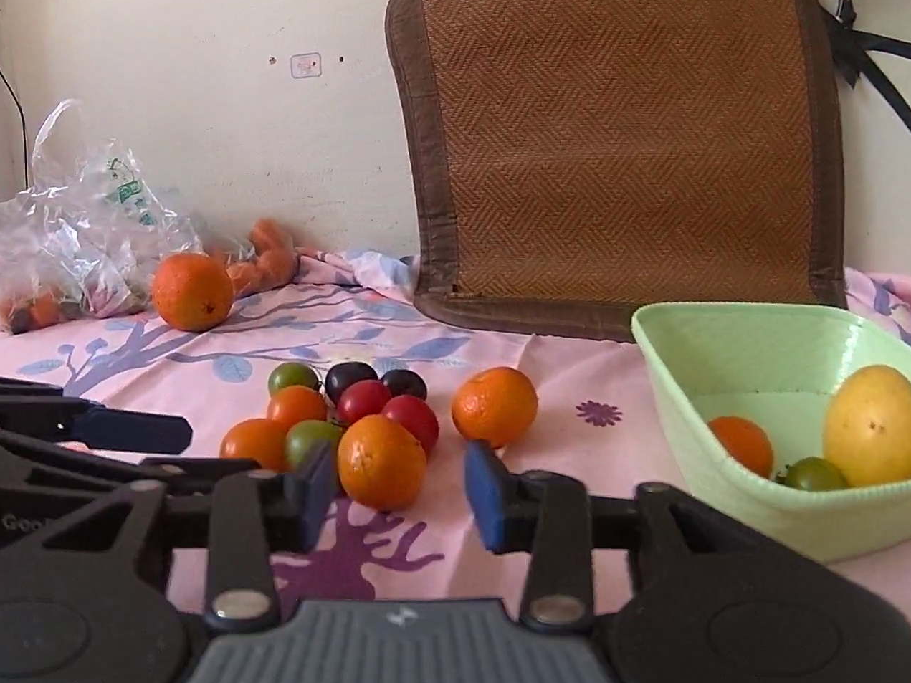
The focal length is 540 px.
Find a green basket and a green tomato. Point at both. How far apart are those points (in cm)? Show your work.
Green basket: pixel (770, 365), depth ≈ 26.0 cm
Green tomato: pixel (289, 374), depth ≈ 28.5 cm
Offset in the image plane ≈ 28.0 cm
Depth offset = 28.5 − 26.0 = 2.5 cm
Straight-line distance = √(offset in the image plane² + depth offset²) = √(28.0² + 2.5²) = 28.1 cm
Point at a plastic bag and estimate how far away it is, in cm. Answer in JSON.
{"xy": [78, 245], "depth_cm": 46.0}
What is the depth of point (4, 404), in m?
0.16
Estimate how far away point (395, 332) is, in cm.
39.5
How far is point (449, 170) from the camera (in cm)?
45.8
